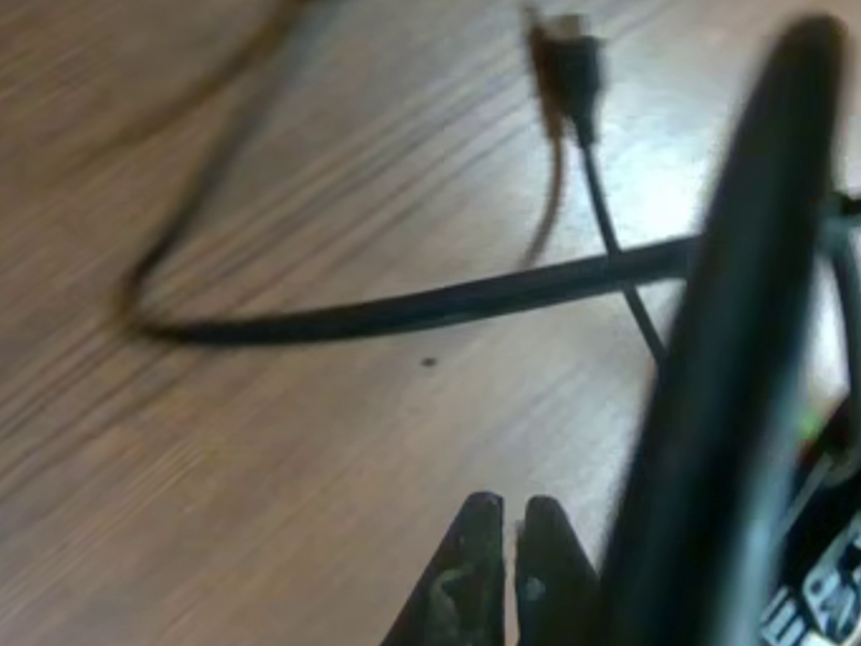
(1) Give me a length estimate for the black plug near (566, 49).
a: 46 mm
b: 24 mm
Solution: a: 46 mm
(2) Could you estimate how far the black plug near (566, 49) is from the camera?
a: 130 mm
b: 323 mm
c: 83 mm
d: 205 mm
Solution: b: 323 mm
